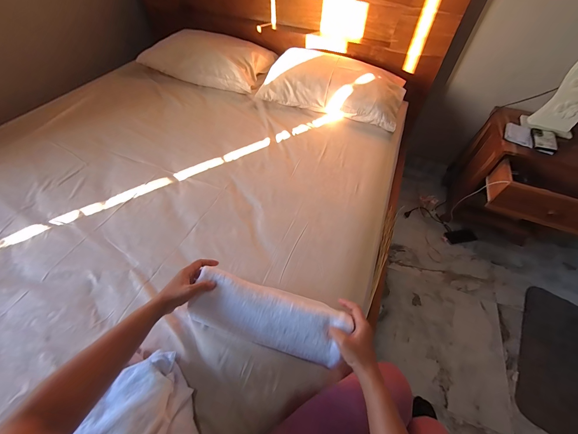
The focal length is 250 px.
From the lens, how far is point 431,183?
1.743m

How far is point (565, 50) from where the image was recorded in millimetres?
1020

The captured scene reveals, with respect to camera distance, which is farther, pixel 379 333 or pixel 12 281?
pixel 379 333

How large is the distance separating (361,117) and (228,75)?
2.229 feet

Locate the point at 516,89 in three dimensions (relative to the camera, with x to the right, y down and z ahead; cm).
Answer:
(107.6, -60.1, 118.1)

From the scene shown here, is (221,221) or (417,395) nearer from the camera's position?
(221,221)

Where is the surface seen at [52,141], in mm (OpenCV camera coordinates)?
(-920, -293, 972)

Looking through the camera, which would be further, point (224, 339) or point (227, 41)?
point (227, 41)

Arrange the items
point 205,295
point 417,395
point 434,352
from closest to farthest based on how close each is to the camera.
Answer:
point 205,295 < point 417,395 < point 434,352

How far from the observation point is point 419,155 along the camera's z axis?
174.5 centimetres

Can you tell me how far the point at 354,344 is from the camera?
0.452 meters

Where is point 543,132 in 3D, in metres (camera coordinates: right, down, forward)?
(1.136, -0.376, 1.116)

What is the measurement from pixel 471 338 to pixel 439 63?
1.250 metres

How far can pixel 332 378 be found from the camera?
0.557 meters

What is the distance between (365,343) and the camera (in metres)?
0.458

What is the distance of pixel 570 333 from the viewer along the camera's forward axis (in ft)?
3.464

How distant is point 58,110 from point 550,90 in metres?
2.171

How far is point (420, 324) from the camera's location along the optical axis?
3.584 feet

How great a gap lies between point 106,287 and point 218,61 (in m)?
1.144

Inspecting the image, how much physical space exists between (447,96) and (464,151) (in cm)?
32.0

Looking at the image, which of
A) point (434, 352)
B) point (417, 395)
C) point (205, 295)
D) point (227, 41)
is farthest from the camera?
point (227, 41)

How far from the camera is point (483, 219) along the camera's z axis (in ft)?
4.477

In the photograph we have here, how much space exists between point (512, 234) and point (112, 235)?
1.819m
